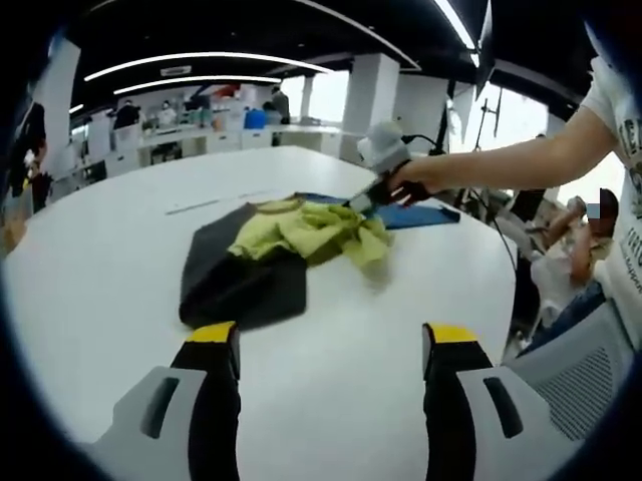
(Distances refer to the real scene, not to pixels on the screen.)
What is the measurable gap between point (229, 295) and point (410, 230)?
363mm

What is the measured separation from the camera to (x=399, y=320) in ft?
0.751

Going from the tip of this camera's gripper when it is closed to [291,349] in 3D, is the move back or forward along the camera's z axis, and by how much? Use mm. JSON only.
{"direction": "forward", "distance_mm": 62}

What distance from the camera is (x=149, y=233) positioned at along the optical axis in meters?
0.290

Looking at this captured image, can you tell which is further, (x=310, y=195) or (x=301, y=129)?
(x=301, y=129)

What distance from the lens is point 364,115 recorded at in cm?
353.7

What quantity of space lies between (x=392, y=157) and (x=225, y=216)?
0.312 m

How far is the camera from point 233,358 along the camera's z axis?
0.081m

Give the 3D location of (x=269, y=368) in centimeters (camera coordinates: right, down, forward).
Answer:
(-5.7, 12.2, 16.6)

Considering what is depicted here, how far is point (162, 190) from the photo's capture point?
45.1 centimetres

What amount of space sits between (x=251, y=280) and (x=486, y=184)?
0.345m

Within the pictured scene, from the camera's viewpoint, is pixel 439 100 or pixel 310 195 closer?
pixel 310 195

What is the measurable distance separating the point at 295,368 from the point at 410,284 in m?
0.194

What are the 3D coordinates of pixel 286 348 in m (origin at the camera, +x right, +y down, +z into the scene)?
(-0.043, 0.110, 0.186)

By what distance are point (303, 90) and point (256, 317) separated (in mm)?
6281

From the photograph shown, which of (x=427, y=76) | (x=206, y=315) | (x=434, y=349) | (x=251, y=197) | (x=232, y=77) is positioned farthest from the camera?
(x=232, y=77)

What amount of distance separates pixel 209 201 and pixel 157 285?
0.261 metres

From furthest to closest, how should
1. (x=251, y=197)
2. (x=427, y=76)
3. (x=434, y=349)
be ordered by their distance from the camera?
(x=427, y=76) → (x=251, y=197) → (x=434, y=349)

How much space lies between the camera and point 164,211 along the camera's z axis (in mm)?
362

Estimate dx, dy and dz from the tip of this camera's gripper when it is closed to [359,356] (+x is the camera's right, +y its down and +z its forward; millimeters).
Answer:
(32, 68, 62)

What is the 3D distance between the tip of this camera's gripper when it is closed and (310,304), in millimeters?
118

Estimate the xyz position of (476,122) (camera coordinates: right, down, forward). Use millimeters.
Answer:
(2793, -2179, 2894)

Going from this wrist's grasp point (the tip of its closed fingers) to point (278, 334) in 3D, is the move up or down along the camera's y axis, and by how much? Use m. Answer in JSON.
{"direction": "down", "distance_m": 0.049}

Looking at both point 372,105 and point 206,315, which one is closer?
point 206,315

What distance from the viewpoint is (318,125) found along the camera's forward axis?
400.3 cm

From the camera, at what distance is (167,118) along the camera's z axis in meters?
3.621

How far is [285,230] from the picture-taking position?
1.000 feet
